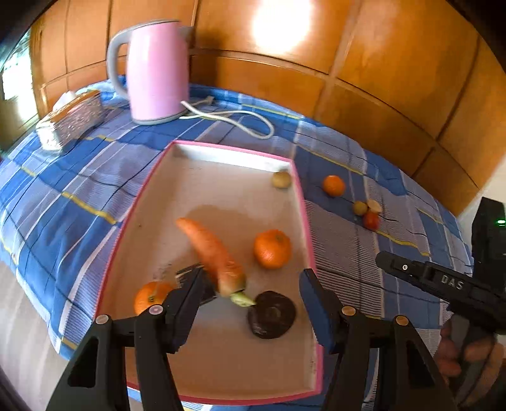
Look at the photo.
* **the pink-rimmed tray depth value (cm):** 25.7
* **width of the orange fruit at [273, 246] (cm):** 3.6
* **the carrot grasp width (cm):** 2.6
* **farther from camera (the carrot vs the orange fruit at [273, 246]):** orange fruit
